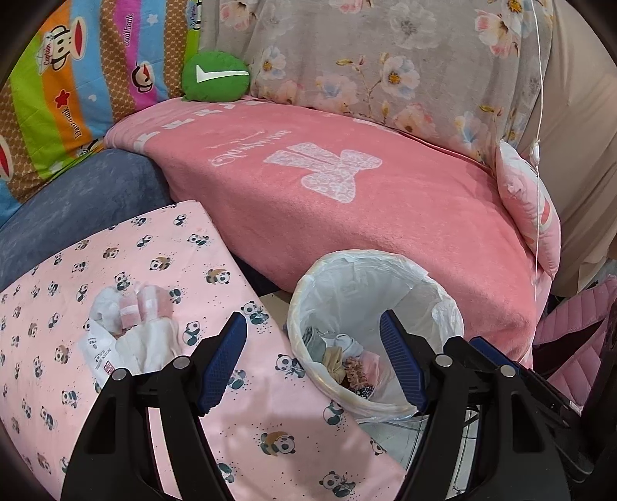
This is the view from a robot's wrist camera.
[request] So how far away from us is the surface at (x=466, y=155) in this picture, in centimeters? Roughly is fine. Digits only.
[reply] 74
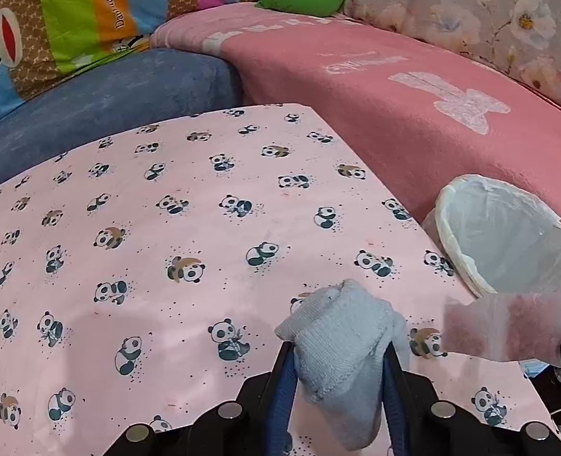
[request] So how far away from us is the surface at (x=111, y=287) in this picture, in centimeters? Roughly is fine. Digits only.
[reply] 26
